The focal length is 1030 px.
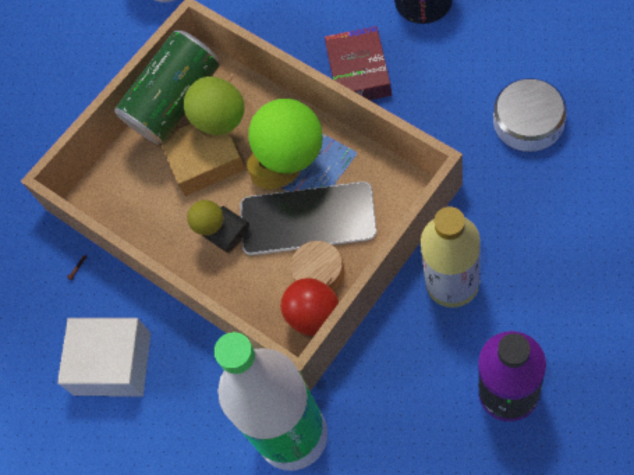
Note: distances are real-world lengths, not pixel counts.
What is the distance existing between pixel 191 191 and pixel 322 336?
0.906ft

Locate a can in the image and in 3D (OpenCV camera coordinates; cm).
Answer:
(530, 114), at (24.8, -14.3, 118.9)

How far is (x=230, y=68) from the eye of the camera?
131.0cm

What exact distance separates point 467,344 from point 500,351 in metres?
0.165

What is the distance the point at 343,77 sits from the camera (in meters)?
1.252

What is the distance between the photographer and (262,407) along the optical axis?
0.908 m

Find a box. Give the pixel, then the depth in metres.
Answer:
(360, 63), 1.257 metres

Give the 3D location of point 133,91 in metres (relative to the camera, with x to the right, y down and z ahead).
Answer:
(-0.209, -0.167, 1.199)

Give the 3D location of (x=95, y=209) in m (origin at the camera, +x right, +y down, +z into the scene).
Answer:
(-0.263, -0.033, 1.254)

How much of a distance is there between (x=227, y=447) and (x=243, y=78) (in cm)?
46.2

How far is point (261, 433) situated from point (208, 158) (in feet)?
1.302

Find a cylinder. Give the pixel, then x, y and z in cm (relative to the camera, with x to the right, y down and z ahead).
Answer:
(318, 263), at (0.2, 3.0, 115.6)

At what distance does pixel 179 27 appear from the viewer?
1.274 meters

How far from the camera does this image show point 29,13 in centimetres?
139.1

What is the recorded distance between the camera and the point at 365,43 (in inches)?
49.91

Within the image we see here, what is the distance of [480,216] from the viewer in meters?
1.185

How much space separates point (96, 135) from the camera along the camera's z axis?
4.113 feet
